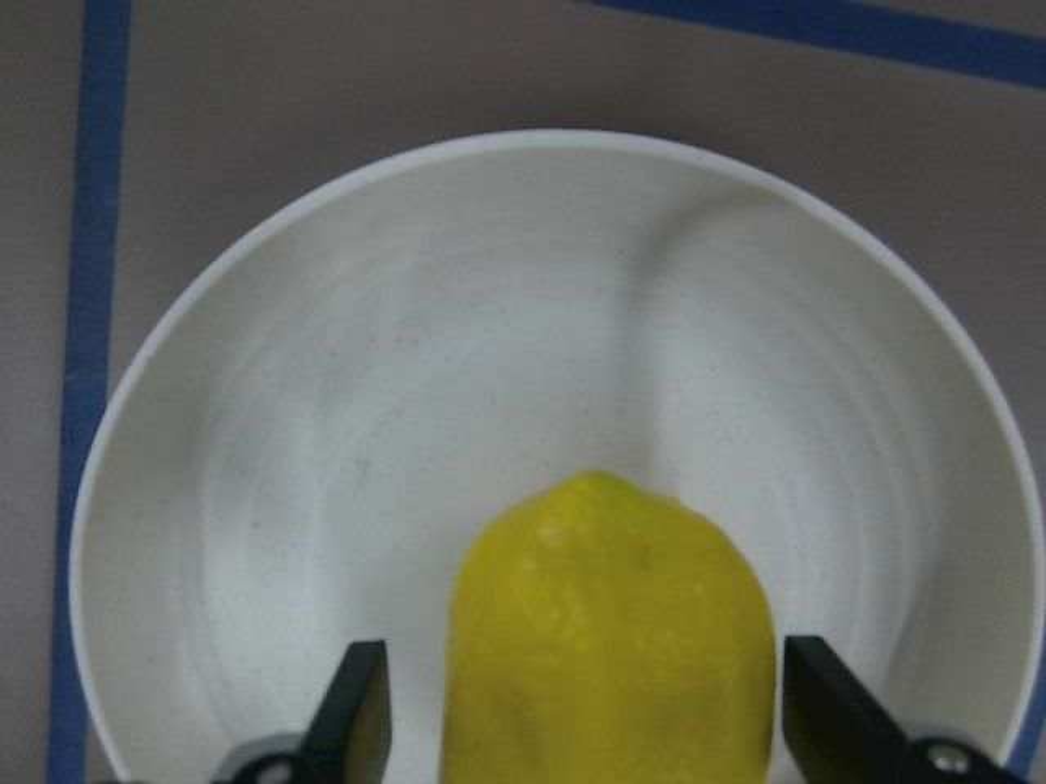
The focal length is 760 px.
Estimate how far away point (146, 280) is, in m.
0.170
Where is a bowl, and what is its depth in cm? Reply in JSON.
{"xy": [481, 319], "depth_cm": 16.6}
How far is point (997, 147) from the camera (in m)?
0.160
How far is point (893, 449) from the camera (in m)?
0.163
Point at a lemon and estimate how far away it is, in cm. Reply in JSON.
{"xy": [612, 660], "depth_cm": 11.6}
